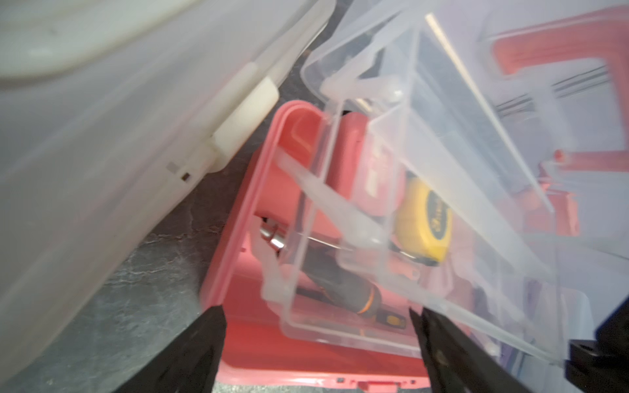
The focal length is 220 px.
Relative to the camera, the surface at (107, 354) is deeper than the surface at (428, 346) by 1.7 inches.
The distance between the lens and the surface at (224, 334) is 3.8 inches.
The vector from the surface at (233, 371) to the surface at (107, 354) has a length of 3.6 inches.
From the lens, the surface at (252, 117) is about 4.7 inches away.
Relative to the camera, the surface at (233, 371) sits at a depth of 4.1 inches.
